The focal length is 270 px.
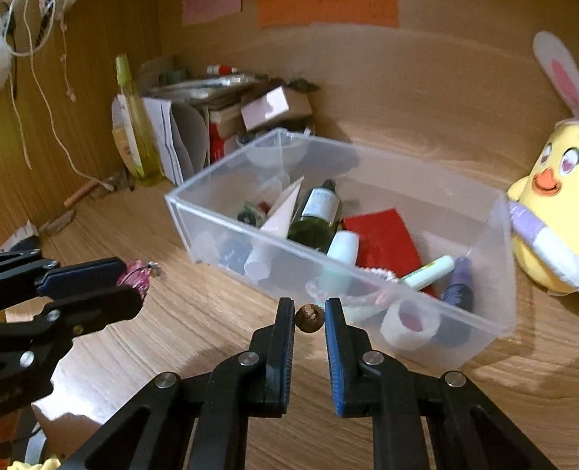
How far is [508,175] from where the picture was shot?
10.07 inches

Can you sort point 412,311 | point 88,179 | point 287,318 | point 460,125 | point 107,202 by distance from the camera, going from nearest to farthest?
1. point 287,318
2. point 412,311
3. point 460,125
4. point 107,202
5. point 88,179

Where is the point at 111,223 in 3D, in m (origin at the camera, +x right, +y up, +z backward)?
(-0.258, 0.018, -0.325)

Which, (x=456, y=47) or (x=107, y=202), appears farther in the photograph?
(x=107, y=202)

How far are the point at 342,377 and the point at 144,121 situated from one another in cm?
41.3

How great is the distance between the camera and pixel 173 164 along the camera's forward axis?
348 millimetres

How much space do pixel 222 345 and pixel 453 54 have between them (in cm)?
38.2

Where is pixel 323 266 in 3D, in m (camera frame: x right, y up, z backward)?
(0.018, -0.017, -0.146)

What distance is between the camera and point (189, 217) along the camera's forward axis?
0.20 m

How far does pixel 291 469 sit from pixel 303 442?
0.02 meters

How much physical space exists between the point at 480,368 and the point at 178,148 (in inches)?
15.97

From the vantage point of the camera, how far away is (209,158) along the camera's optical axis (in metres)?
0.38

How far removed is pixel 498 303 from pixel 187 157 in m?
0.38

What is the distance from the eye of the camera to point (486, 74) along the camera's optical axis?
20.5cm

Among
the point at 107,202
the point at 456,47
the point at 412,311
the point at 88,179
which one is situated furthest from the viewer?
the point at 88,179

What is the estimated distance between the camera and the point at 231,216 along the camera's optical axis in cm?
27.4

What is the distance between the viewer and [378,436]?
0.165 feet

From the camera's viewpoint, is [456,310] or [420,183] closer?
[456,310]

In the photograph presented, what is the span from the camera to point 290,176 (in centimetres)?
33.1

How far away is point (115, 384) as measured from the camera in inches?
6.15

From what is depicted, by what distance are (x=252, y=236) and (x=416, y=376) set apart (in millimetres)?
125

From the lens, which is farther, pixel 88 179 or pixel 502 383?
pixel 88 179

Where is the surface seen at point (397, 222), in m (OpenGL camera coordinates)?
(0.099, 0.012, -0.233)
